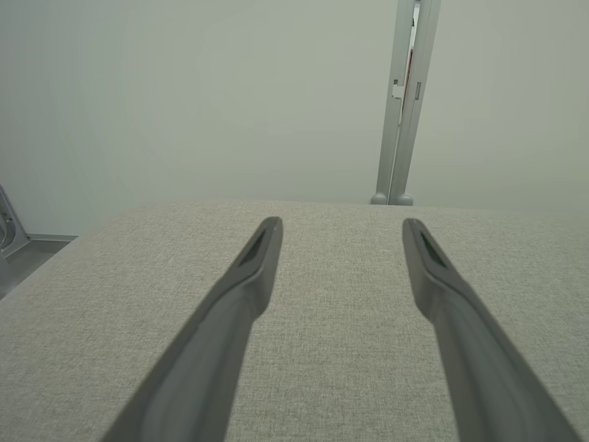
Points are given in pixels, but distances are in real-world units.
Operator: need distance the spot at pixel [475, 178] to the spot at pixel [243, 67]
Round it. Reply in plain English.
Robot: Straight-line distance, the spot at pixel [475, 178] to the spot at pixel [243, 67]: 58 cm.
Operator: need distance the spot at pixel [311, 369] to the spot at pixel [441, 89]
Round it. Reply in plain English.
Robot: Straight-line distance, the spot at pixel [311, 369] to the spot at pixel [441, 89]: 60 cm.
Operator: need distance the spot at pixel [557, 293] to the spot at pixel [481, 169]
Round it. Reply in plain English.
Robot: Straight-line distance, the spot at pixel [557, 293] to the spot at pixel [481, 169]: 48 cm.
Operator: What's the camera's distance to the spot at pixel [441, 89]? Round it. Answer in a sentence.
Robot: From where the picture was taken, the spot at pixel [441, 89] is about 58 cm away.
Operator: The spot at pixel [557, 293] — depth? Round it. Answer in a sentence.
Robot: Looking through the camera, the spot at pixel [557, 293] is about 25 cm away.
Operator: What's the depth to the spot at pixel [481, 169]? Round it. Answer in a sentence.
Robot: In this image, the depth of the spot at pixel [481, 169] is roughly 65 cm.
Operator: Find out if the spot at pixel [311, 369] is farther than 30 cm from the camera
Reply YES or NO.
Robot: NO
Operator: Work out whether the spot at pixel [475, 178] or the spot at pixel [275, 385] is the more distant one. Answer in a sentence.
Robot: Measured from the camera, the farther of the spot at pixel [475, 178] and the spot at pixel [275, 385] is the spot at pixel [475, 178].
